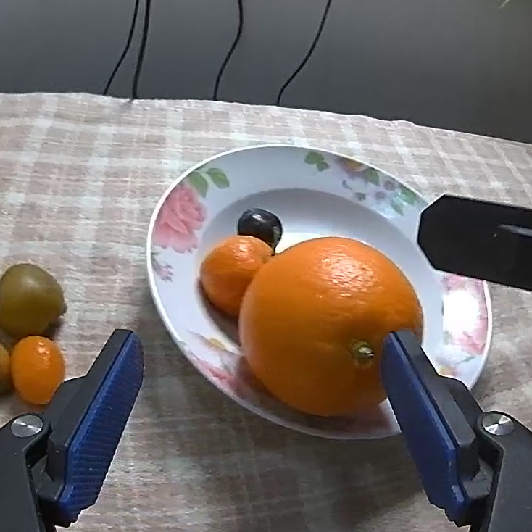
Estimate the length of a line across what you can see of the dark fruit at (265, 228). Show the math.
Real size ≈ 2.4 cm
Edge pixels: (239, 217), (282, 235)
Size in the image = √((282 − 239)² + (235 − 217)²) = 47 px
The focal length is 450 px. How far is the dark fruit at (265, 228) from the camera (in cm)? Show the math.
Depth = focal length × real size / size in the image = 450 × 2.4 / 47 = 23.0 cm
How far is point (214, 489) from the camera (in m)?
0.148
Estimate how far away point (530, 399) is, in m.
0.204
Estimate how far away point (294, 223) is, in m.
0.259
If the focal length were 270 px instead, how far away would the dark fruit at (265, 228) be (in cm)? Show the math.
Depth = focal length × real size / size in the image = 270 × 2.4 / 47 = 13.8 cm
